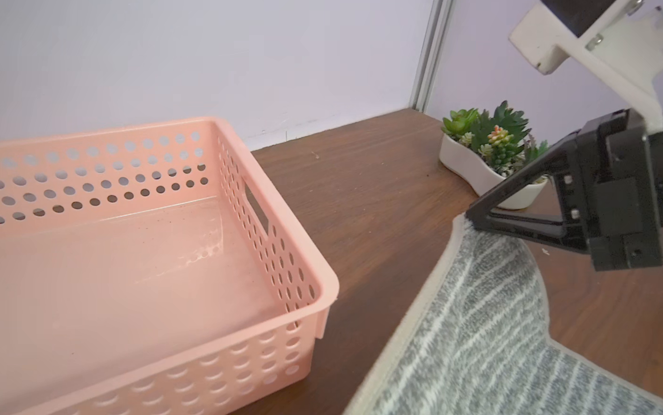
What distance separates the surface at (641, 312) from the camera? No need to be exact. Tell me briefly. Estimated at 32 cm.
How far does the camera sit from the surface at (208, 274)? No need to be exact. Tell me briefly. Looks like 29 cm.
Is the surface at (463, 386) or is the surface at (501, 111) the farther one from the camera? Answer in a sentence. The farther one is the surface at (501, 111).
